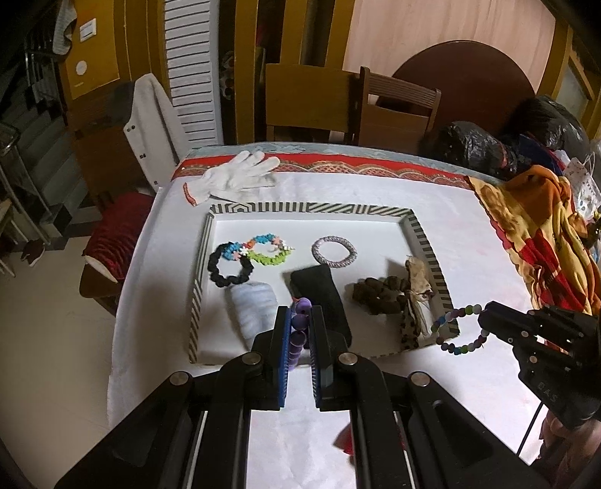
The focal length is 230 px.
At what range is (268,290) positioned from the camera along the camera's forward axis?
0.262 meters

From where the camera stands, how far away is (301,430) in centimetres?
19.6

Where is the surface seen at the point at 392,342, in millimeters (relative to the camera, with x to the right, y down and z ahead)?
(119, 126, 266)

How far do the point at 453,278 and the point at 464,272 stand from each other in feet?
0.123

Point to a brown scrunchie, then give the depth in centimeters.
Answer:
(378,297), 28.7 centimeters

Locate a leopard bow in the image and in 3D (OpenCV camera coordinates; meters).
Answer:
(415,302), at (0.146, 0.073, 0.265)

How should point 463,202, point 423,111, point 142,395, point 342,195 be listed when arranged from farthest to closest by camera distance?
point 423,111
point 463,202
point 342,195
point 142,395

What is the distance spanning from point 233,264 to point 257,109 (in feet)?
2.763

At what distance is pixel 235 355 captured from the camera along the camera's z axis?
0.789 feet

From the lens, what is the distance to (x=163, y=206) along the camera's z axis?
1.222 ft

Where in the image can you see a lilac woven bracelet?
(333, 252)

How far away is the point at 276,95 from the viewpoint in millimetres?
778

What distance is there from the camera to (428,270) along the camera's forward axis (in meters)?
0.321

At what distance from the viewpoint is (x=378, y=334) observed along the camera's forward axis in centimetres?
27.2

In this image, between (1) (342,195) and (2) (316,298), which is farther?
(1) (342,195)

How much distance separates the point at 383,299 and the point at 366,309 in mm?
26

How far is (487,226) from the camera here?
443 millimetres

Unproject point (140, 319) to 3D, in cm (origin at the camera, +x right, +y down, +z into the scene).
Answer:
(-21.6, 9.9, 24.8)

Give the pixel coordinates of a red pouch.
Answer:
[344,441]

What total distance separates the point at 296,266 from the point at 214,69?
3.049 ft

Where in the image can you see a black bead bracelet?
(229, 264)

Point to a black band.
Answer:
(319,295)

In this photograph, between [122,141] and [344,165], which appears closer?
[344,165]
